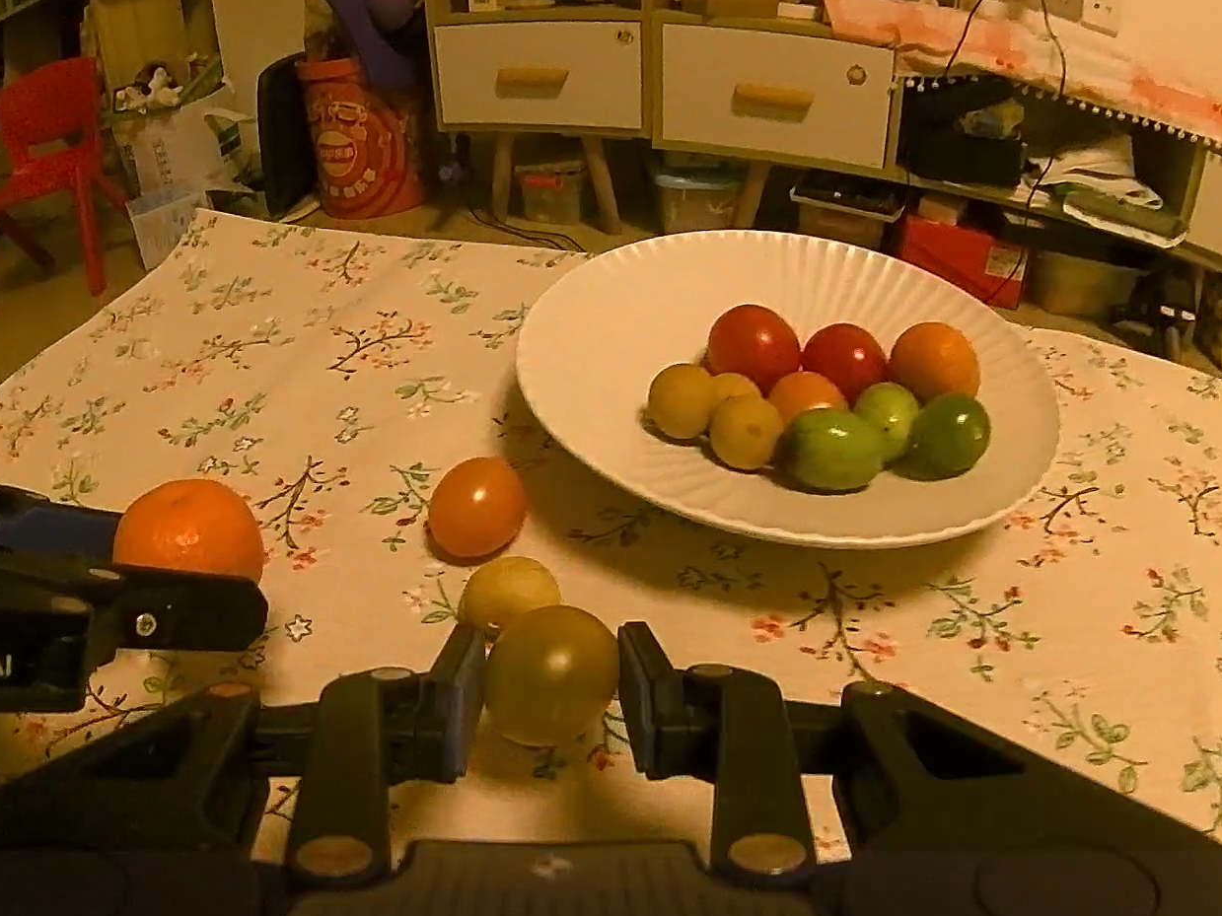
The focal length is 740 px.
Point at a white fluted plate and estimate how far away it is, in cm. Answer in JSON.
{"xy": [587, 315], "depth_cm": 29.6}
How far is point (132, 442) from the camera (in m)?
0.300
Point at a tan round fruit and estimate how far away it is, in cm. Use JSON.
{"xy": [510, 587], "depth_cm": 20.6}
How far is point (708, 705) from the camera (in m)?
0.104
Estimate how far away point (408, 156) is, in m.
1.341
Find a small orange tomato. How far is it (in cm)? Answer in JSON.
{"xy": [475, 506], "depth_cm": 23.2}
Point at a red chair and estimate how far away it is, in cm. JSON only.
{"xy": [51, 105], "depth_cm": 121.8}
